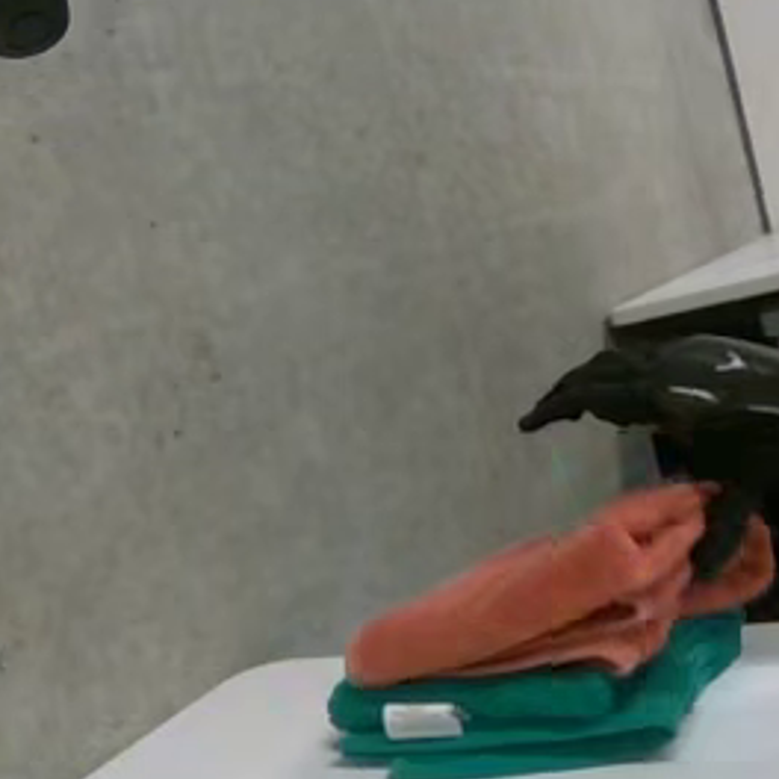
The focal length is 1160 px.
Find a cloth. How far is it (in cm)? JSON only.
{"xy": [603, 591], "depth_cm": 60.5}
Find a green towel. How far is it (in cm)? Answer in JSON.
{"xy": [511, 745], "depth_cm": 64.5}
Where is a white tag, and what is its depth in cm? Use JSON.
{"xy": [405, 721], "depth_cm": 66.9}
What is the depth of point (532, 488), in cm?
150.7
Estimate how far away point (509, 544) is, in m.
1.428
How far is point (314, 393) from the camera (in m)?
1.146
